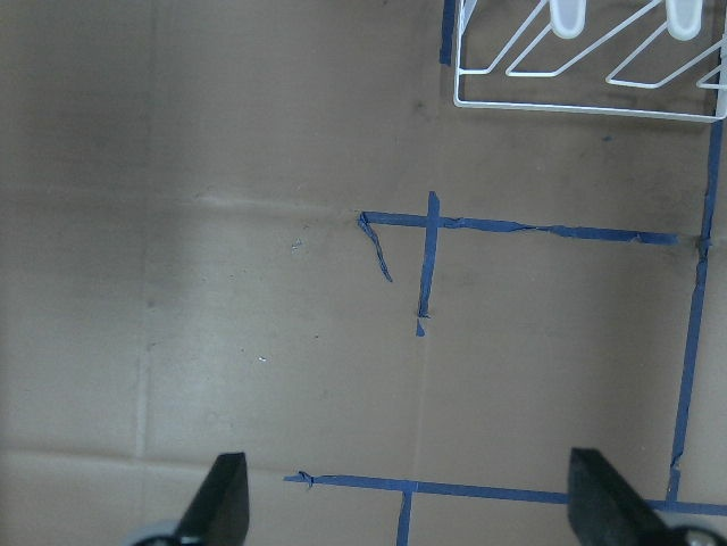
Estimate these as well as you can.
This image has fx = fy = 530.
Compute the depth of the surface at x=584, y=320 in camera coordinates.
0.472 meters
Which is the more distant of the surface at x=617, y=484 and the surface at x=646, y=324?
the surface at x=646, y=324
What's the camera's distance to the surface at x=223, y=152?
0.466 meters
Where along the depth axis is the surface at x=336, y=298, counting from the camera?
0.474 meters
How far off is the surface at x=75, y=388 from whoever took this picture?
0.485 meters
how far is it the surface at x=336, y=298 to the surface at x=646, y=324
0.278 meters
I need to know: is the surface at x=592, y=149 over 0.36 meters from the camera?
yes
